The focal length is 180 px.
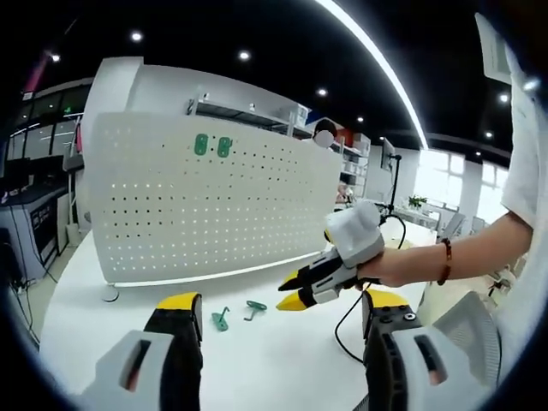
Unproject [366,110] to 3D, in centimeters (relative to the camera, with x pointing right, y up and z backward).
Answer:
(211.1, 236.2, -349.3)

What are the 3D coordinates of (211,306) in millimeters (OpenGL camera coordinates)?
(-138, -201, -317)

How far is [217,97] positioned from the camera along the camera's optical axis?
7.827 ft

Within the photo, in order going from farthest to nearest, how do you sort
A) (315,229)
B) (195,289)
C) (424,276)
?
(315,229) → (195,289) → (424,276)

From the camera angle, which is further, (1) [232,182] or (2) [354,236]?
(1) [232,182]

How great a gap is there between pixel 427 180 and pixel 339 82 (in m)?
3.884

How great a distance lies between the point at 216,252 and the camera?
16.09 inches

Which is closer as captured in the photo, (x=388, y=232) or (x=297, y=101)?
(x=388, y=232)

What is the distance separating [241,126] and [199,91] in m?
2.015

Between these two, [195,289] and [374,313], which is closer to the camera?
[374,313]

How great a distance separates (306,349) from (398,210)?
10.763 ft

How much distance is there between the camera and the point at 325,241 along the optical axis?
26.46 inches

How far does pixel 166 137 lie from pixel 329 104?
13.924 ft

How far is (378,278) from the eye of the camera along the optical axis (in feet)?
0.752

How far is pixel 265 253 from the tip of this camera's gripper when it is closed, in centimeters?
38.8

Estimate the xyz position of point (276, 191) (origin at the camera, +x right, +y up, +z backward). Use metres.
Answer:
(-0.007, 0.047, -0.469)

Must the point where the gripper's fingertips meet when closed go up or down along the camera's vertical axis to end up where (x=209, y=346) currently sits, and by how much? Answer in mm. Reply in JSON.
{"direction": "down", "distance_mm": 175}

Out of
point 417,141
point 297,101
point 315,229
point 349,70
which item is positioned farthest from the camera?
point 417,141

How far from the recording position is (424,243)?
35.02 inches

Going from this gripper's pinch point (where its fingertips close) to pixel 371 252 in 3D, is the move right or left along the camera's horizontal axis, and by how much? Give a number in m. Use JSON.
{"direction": "right", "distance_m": 0.122}

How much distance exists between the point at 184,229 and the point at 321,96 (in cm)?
395.9

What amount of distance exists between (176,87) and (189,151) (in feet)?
8.936

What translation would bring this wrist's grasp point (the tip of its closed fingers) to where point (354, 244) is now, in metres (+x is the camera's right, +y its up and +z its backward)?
(0.097, 0.007, -0.084)

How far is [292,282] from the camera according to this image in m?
0.297

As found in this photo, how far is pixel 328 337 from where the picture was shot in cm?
27.0

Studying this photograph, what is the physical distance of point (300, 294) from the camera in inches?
9.45

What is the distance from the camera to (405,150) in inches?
176.02
